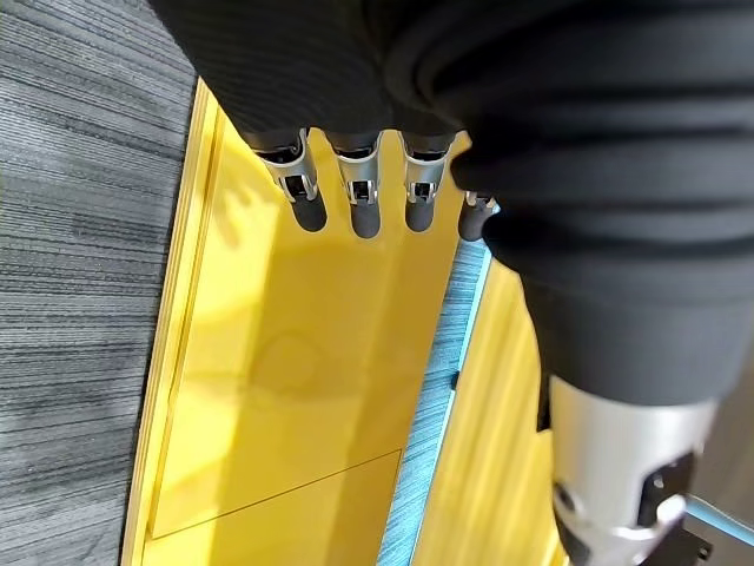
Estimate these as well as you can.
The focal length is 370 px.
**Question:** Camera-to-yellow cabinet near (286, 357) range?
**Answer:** It's about 45.8cm away.

